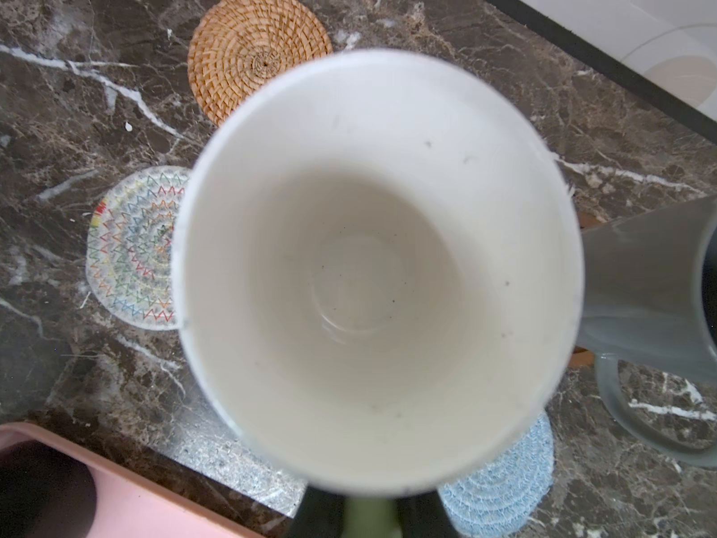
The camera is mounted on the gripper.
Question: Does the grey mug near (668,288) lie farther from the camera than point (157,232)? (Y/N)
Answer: N

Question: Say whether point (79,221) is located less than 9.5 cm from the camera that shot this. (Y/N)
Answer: N

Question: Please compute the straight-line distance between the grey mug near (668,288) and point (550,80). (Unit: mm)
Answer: About 195 mm

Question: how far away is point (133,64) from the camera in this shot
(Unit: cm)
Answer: About 22.7 cm

